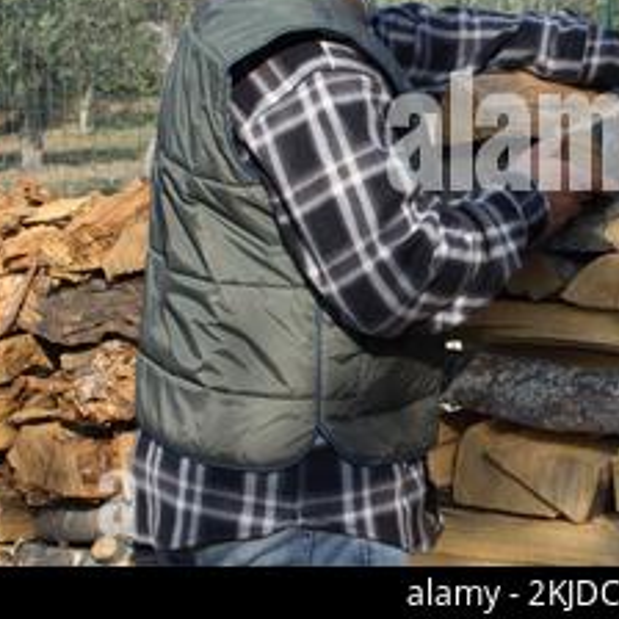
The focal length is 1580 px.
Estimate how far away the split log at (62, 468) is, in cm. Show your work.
Opposite edges: (6, 461), (131, 461)
Real size ≈ 37.9 cm
Size in the image = 131 - 6 = 125 px
Distance = focal length * real size / size in the image = 1580 * 37.9 / 125 = 479.1 cm
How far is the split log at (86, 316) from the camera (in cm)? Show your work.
Opposite edges: (30, 315), (142, 309)
Real size ≈ 34.1 cm
Size in the image = sqrt((142 - 30)^2 + (315 - 309)^2) = 112 px
Distance = focal length * real size / size in the image = 1580 * 34.1 / 112 = 481.1 cm
